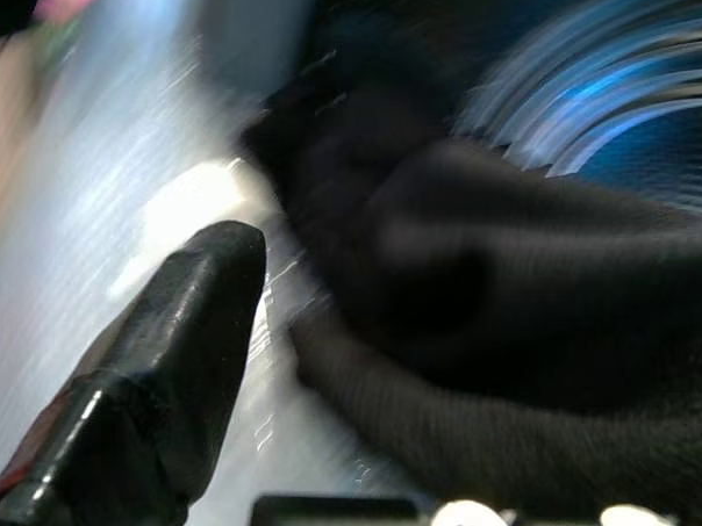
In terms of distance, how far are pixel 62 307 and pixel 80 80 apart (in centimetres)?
15.5

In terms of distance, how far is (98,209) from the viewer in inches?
8.43

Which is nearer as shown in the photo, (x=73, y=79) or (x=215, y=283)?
(x=215, y=283)

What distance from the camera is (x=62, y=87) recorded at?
0.951 feet

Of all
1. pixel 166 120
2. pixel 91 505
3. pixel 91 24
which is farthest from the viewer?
pixel 91 24

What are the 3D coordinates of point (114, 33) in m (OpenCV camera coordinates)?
(-0.140, -0.136, 0.273)

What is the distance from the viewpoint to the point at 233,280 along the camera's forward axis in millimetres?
76

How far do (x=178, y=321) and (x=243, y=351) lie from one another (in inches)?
0.89

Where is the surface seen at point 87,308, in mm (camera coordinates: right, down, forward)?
(-105, 18, 187)

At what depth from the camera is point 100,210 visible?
0.212m

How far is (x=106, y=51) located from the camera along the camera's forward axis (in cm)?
27.1

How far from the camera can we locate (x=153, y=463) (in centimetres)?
6.1

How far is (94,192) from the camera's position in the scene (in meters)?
0.222

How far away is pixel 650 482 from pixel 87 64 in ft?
1.080

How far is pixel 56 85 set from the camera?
29.8 centimetres

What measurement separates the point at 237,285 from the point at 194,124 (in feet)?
0.525

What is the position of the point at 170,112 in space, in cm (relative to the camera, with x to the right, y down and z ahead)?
(-8.7, -7.3, 22.2)

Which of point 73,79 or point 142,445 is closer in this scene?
point 142,445

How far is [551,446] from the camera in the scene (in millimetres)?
66

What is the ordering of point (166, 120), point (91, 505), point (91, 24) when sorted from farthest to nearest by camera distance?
point (91, 24) → point (166, 120) → point (91, 505)

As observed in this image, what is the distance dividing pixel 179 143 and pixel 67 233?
7.2cm

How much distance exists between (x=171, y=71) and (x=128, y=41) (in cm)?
4.9

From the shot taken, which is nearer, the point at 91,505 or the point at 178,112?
the point at 91,505
